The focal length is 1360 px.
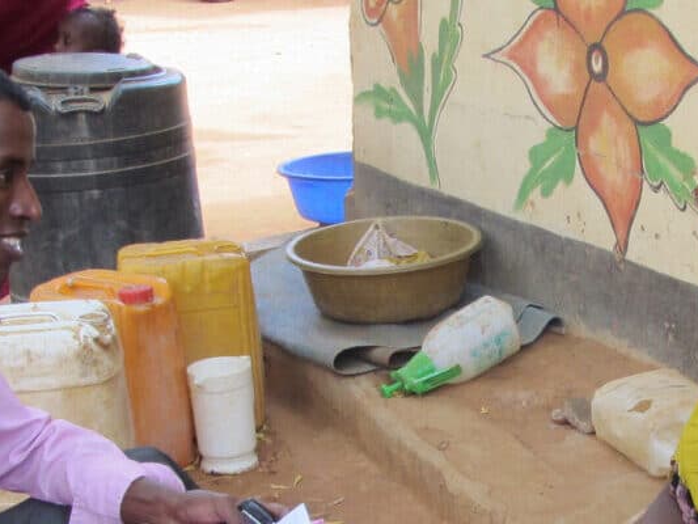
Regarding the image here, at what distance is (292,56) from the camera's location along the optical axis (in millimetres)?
13895

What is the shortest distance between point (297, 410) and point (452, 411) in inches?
30.4

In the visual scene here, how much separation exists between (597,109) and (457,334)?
2.48ft

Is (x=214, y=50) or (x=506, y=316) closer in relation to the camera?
(x=506, y=316)

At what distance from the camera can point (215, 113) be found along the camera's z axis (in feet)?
35.2

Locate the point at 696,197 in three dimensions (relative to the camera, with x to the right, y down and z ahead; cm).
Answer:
(90, -17, 348)

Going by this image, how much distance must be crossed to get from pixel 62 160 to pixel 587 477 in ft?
7.48

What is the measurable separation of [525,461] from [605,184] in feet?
3.00

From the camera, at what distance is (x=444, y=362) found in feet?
12.6

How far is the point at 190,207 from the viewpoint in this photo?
201 inches

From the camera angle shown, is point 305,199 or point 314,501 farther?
point 305,199

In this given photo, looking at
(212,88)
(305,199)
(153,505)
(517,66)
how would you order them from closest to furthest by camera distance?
1. (153,505)
2. (517,66)
3. (305,199)
4. (212,88)

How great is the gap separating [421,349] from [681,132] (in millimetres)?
1029

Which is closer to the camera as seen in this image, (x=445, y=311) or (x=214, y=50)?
(x=445, y=311)

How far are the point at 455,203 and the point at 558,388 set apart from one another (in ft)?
3.64

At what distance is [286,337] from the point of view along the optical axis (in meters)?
4.35

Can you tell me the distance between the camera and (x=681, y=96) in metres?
3.47

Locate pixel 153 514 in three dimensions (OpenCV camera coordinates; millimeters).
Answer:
(-317, 414, 2303)

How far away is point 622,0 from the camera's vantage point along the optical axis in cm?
365

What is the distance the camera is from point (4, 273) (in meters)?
2.03

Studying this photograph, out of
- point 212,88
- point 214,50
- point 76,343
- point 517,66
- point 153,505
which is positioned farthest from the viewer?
point 214,50

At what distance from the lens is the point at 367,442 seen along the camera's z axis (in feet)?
12.9

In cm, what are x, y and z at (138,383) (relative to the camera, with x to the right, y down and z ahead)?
(-56, 33, 379)
